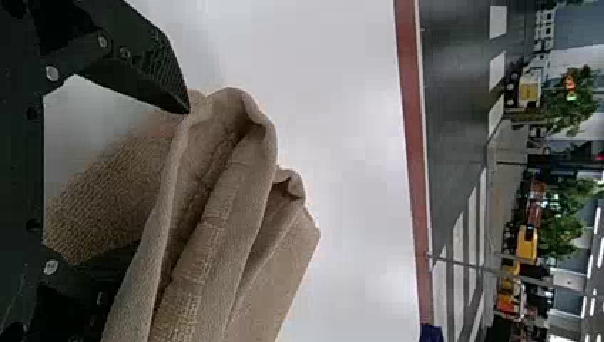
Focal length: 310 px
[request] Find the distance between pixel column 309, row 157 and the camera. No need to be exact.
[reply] Around 37 cm.
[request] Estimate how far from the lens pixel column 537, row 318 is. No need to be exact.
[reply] 822 cm, roughly.
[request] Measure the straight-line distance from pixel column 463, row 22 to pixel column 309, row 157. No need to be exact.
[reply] Somewhere around 485 cm.
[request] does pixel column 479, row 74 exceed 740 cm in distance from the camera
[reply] No
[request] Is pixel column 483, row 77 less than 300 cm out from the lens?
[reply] No
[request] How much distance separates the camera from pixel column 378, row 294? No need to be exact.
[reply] It's roughly 54 cm from the lens.
